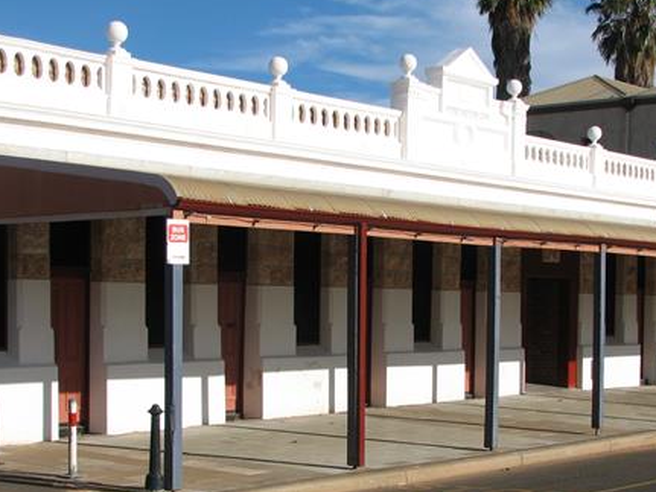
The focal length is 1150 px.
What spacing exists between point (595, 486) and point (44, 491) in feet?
19.2

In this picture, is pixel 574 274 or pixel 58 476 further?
pixel 574 274

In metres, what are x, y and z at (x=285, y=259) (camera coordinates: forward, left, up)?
(18.15, 0.67, -0.22)

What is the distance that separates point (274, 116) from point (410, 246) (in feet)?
14.1

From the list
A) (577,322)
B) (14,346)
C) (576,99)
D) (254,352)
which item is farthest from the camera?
(576,99)

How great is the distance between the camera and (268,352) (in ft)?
58.7

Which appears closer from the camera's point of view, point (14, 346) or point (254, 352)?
point (14, 346)

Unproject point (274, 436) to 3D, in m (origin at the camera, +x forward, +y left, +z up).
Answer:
(15.86, 0.73, -2.62)

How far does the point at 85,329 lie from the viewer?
15820 millimetres

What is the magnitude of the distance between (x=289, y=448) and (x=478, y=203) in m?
7.55

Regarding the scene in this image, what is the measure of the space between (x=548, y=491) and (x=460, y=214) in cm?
470

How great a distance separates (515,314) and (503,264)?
1066mm

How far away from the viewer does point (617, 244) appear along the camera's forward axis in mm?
17574

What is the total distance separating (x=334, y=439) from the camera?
15.7m

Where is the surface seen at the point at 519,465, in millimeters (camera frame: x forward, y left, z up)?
(14696, -2473, -2828)

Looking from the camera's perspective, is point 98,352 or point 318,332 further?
point 318,332

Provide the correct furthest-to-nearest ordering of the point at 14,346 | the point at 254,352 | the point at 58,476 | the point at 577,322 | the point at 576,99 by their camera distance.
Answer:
the point at 576,99 → the point at 577,322 → the point at 254,352 → the point at 14,346 → the point at 58,476

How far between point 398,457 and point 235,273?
4799 mm

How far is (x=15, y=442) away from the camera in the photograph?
567 inches

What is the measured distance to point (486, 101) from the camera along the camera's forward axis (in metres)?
21.2

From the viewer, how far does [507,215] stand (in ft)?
55.5

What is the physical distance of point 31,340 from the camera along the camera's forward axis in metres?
14.7

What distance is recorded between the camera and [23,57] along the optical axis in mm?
14329
